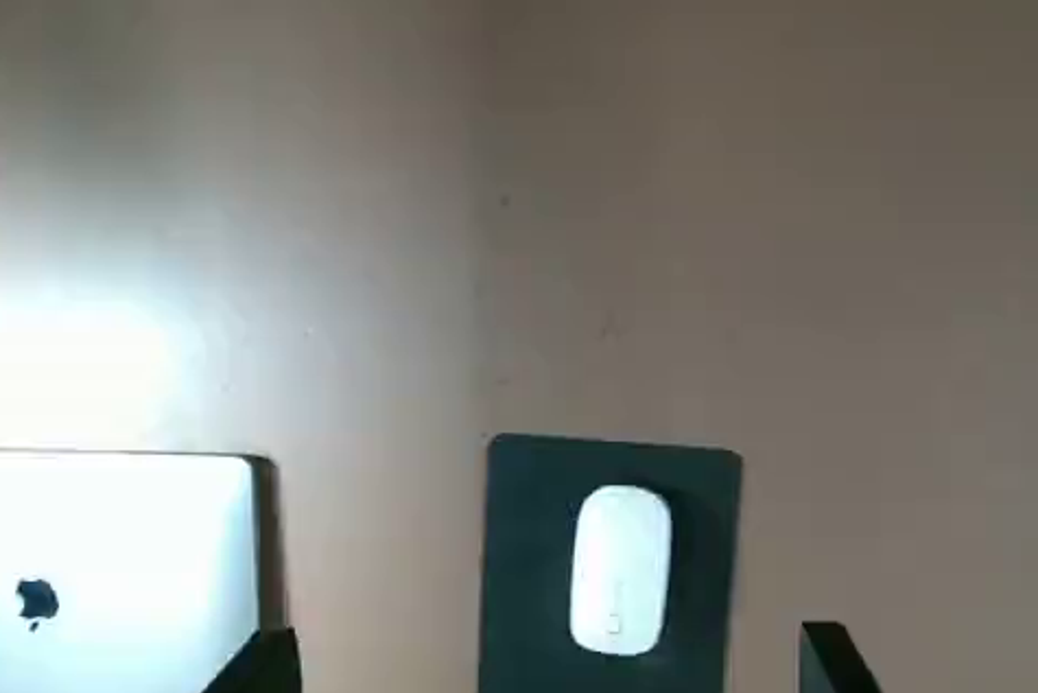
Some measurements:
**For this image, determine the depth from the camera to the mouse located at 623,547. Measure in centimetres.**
52.6 centimetres

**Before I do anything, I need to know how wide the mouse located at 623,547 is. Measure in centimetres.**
6.0 centimetres

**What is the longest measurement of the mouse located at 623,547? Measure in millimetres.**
111 millimetres

